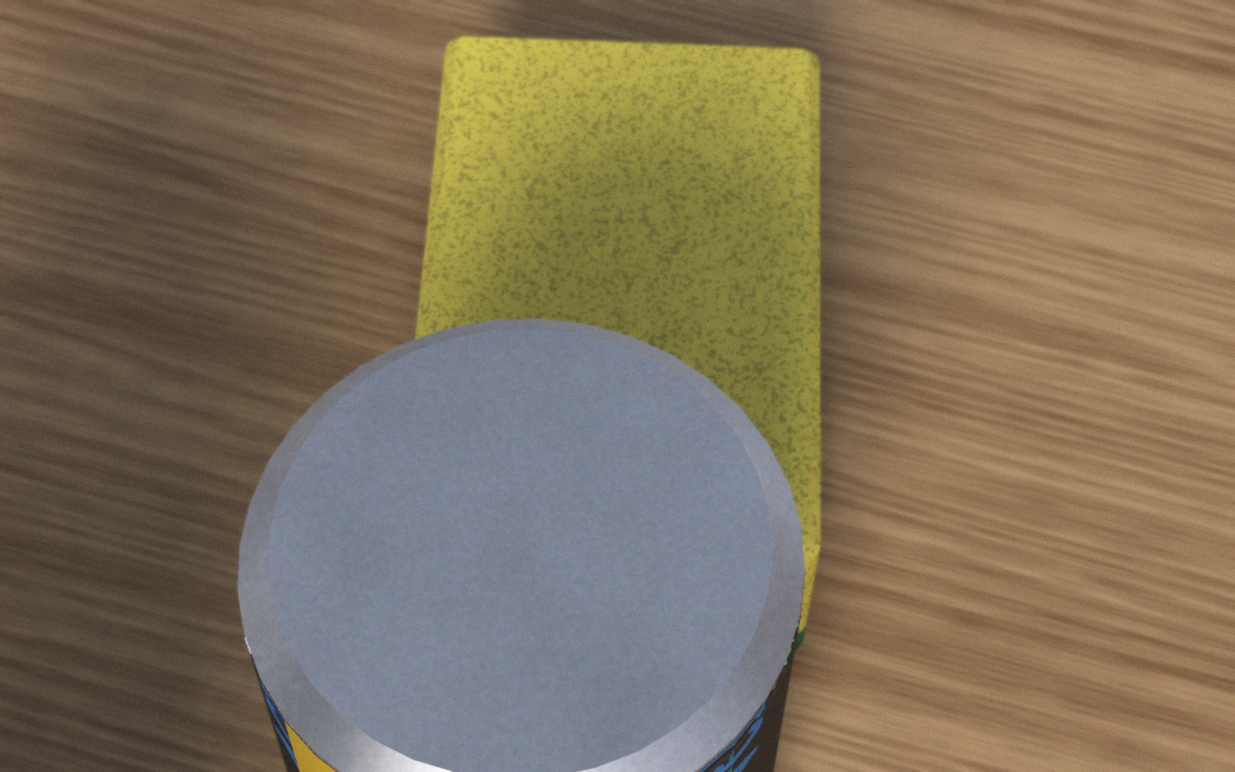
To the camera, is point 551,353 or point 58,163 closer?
point 551,353

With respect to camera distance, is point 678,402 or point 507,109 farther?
point 507,109

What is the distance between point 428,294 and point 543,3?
4.07 inches

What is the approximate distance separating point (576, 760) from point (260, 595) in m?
0.042

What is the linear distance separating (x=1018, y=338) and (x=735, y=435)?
0.164 meters

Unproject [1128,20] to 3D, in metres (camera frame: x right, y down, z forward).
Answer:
(0.103, -0.074, 0.461)

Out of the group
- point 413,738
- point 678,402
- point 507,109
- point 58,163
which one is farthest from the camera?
point 58,163

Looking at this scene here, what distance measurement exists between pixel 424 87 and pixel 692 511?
0.206m

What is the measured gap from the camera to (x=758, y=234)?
38.8cm

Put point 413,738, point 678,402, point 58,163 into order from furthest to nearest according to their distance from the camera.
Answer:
point 58,163 → point 678,402 → point 413,738

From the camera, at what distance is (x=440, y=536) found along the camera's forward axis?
263 mm

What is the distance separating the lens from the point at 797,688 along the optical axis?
0.385 m

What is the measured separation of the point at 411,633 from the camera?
0.257m

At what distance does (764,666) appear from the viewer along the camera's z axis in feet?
0.844

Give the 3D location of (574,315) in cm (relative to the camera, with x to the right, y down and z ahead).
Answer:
(-0.7, -1.2, 37.9)

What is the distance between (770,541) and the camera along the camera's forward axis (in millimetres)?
263

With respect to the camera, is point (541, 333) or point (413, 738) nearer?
point (413, 738)

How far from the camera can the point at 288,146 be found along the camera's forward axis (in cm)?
44.3

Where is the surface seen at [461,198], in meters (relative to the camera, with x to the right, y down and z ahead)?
(-0.027, -0.032, 0.391)

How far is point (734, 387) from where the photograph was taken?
1.221ft

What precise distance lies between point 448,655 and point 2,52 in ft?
0.803

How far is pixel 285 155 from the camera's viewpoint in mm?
442

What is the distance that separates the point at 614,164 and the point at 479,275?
0.106 ft
